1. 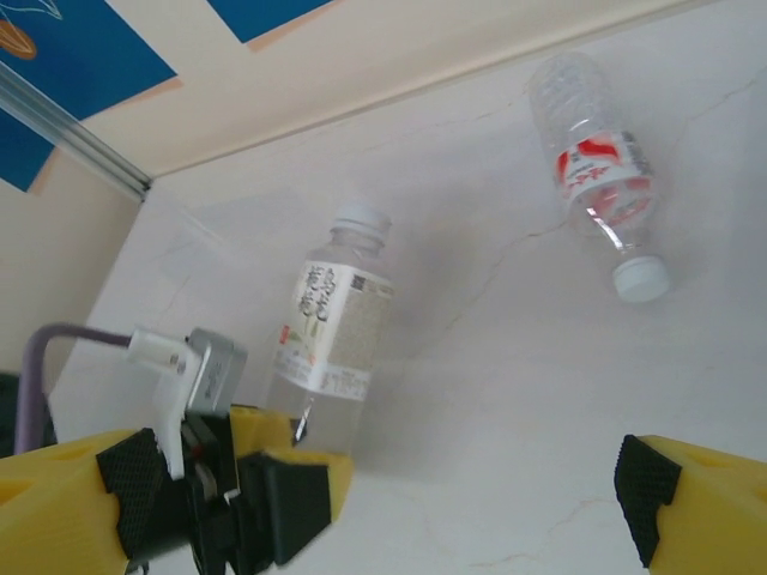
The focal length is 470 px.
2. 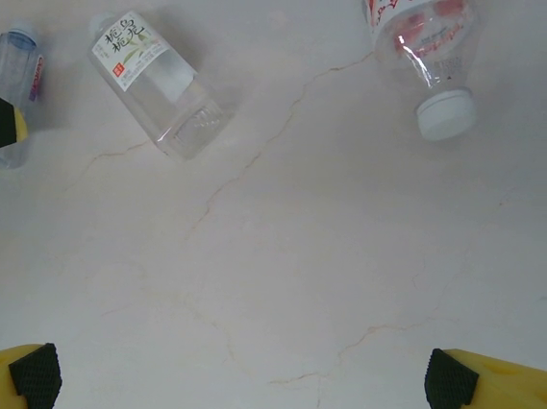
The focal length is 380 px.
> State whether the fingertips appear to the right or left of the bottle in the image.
Right
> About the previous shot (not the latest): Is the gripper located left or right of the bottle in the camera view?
Left
